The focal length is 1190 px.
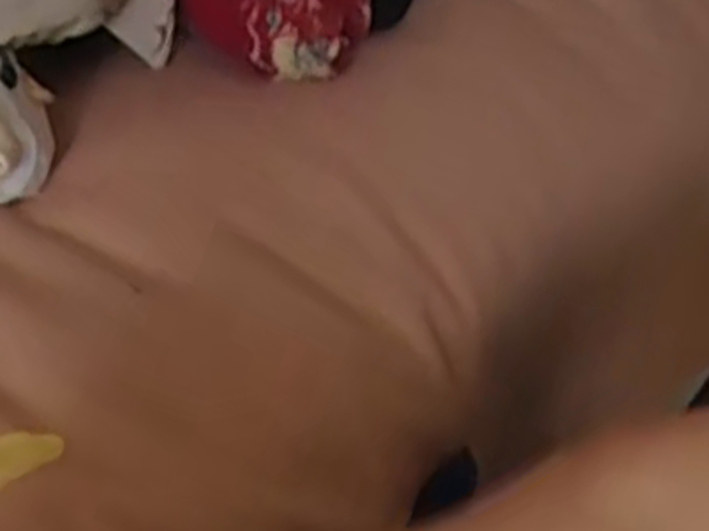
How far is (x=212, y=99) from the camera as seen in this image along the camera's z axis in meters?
0.462

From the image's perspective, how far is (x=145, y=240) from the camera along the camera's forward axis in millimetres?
397

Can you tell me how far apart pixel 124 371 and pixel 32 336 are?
0.105ft

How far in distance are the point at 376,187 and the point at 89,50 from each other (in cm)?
13.6

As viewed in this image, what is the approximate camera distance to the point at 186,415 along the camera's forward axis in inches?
13.47

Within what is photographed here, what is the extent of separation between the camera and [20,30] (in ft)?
1.384

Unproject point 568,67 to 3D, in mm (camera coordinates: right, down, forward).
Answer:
(93, -86, 526)

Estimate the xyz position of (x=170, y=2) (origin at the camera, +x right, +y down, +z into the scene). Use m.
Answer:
(-0.071, -0.102, 0.456)

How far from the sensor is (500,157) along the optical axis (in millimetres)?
487

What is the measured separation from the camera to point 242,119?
0.445m

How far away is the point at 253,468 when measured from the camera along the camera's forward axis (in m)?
0.345

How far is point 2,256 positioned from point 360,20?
0.609 feet

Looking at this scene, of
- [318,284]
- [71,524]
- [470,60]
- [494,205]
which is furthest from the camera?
[470,60]

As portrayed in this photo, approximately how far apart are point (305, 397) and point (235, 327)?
0.102 feet

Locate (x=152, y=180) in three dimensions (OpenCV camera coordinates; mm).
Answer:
(-72, -30, 418)

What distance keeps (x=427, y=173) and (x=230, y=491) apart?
0.557 ft

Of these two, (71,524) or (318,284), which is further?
(318,284)

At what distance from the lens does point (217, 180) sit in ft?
1.363

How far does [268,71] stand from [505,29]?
0.137 meters

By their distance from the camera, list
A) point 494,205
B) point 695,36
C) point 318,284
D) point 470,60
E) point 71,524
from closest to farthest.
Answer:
point 71,524, point 318,284, point 494,205, point 470,60, point 695,36

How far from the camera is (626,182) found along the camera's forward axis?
55.6 centimetres

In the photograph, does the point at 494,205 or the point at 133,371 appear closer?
the point at 133,371

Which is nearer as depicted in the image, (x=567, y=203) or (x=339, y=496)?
(x=339, y=496)
